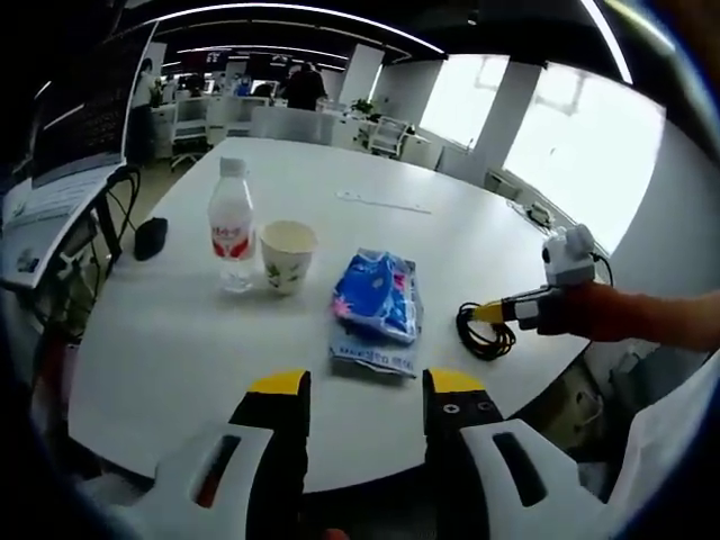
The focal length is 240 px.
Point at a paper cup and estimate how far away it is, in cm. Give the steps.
Position in the image: (288, 242)
Opposite edges: (288, 221), (288, 294)
Size in the image = 294 - 221 = 73 px
Physical size ≈ 9.4 cm
Depth = focal length · physical size / size in the image = 240 · 9.4 / 73 = 30.9 cm
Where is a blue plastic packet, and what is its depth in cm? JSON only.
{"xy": [374, 297], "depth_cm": 31.0}
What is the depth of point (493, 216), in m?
0.940
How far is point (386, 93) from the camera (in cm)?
481.0
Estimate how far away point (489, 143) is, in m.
2.609
